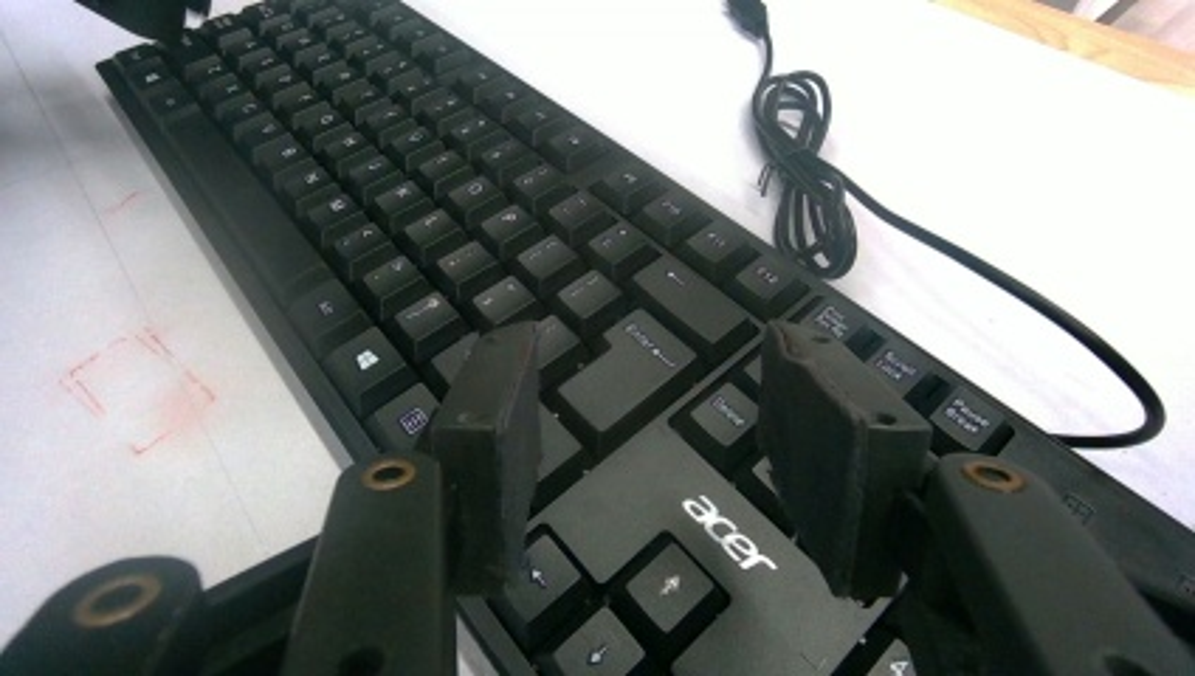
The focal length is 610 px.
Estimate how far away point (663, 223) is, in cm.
18.4
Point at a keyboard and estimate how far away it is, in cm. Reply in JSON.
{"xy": [421, 209], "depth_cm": 19.4}
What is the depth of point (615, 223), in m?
0.185
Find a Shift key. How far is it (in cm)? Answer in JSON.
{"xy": [641, 373], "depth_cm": 15.3}
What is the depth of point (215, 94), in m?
0.238
